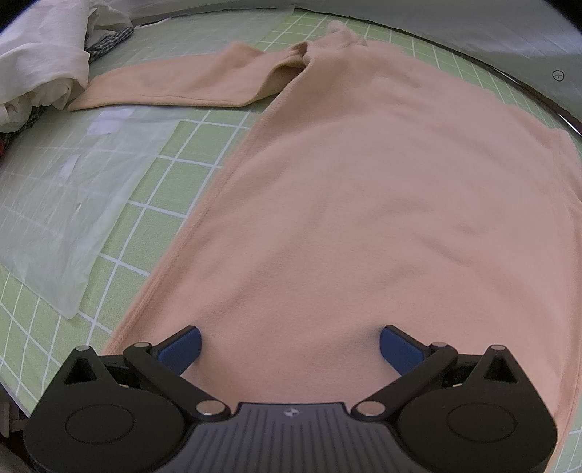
sensor-to-point at (106, 177) distance: 199 millimeters.
viewer distance to the point at (116, 201): 190 millimeters.
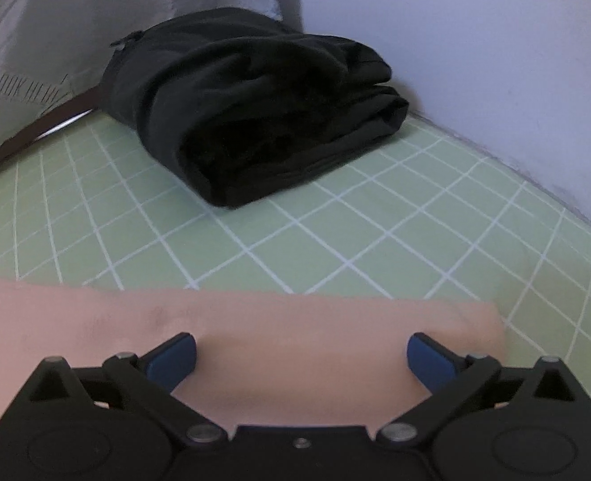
sensor-to-point at (403, 127) distance: 316 millimeters.
viewer distance to the point at (302, 175): 243 millimeters.
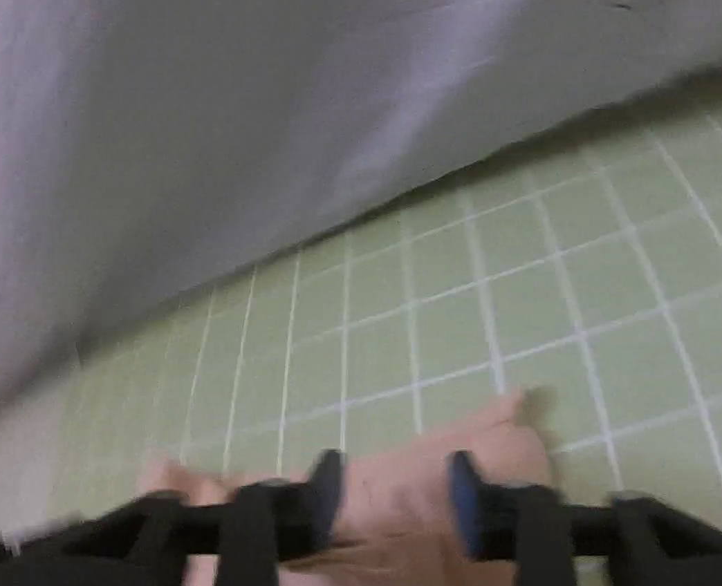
sensor-to-point at (229, 374) distance: 312 millimeters.
viewer distance to the point at (468, 141): 279 millimeters.
